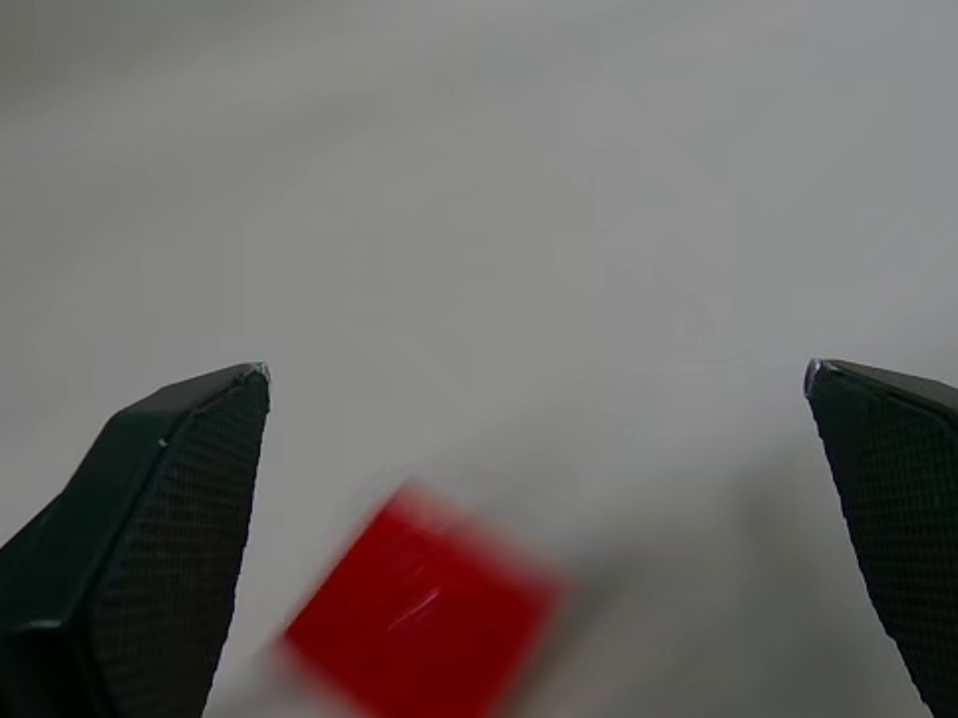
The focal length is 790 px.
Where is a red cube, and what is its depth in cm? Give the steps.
Location: (420, 621)
Edge pixels: (360, 712), (494, 540)
Apparent size = sqrt((494 - 360)^2 + (712 - 540)^2) = 218 px
True size: about 2.7 cm
Distance = focal length * true size / apparent size = 790 * 2.7 / 218 = 9.8 cm
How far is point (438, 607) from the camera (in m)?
0.098
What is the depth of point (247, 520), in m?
0.094
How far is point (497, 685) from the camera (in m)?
0.095
